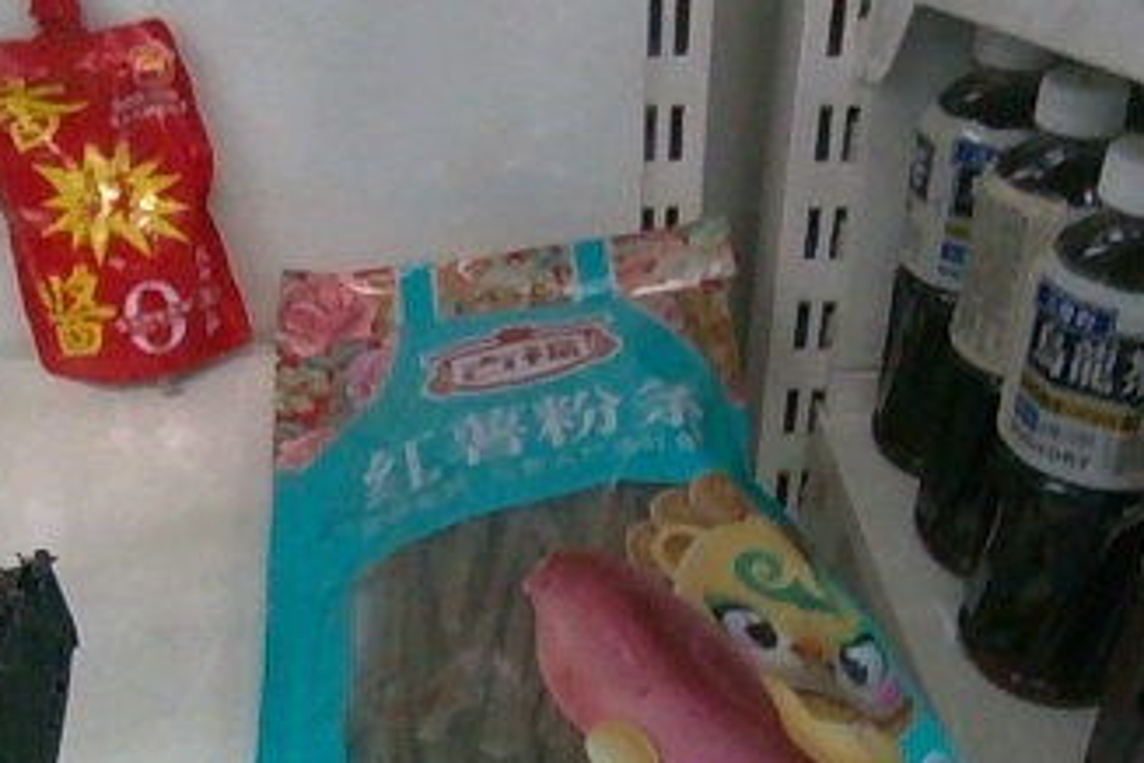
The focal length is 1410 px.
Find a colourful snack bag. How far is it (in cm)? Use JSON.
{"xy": [85, 124], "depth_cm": 57.2}
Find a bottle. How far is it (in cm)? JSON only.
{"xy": [1121, 306], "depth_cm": 43.5}
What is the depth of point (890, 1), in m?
0.562
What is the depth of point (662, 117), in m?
0.616
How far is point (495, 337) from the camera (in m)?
0.566
